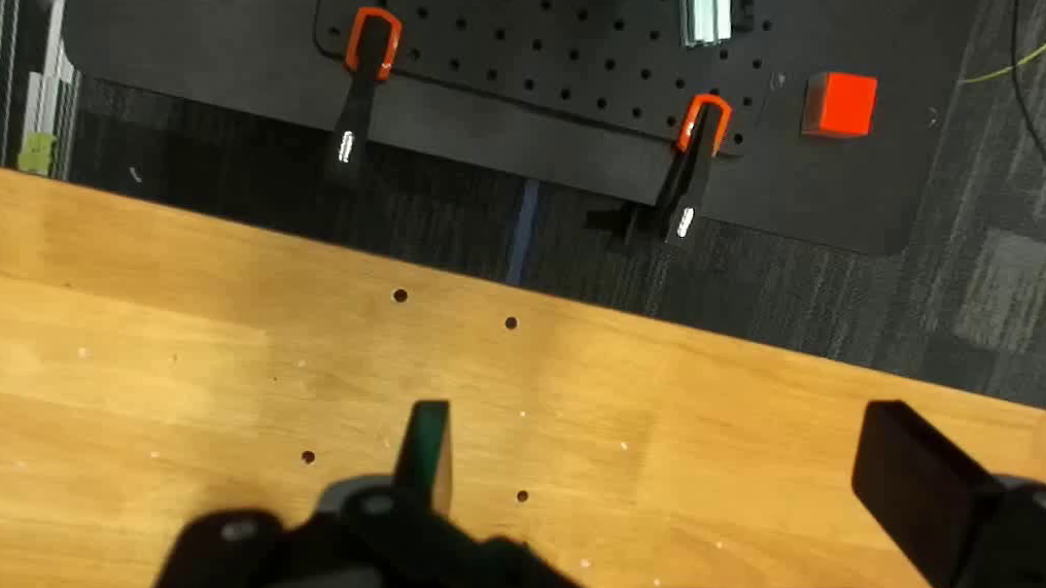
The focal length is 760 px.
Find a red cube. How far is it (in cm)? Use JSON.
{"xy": [840, 103], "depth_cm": 54.6}
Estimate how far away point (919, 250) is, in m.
1.393
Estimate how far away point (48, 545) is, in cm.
53.6
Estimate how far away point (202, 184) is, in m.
1.193
